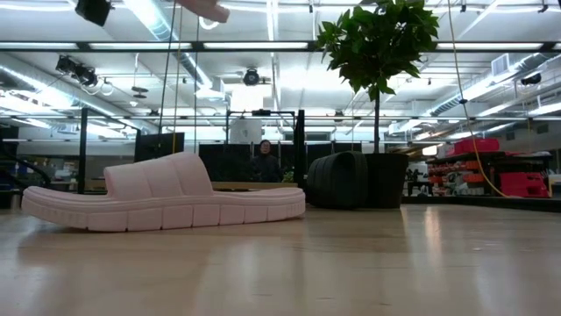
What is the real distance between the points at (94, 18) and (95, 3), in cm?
1.9
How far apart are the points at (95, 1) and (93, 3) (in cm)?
0.5
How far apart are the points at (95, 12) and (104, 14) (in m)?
0.011
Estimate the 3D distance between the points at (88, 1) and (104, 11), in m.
0.019
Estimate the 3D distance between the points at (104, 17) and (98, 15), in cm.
0.7
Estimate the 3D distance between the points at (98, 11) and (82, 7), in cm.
1.7
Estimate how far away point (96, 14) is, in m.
0.367
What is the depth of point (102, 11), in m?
0.370
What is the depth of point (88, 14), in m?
0.363
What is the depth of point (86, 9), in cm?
36.1
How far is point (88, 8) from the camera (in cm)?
36.1
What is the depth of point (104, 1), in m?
0.367
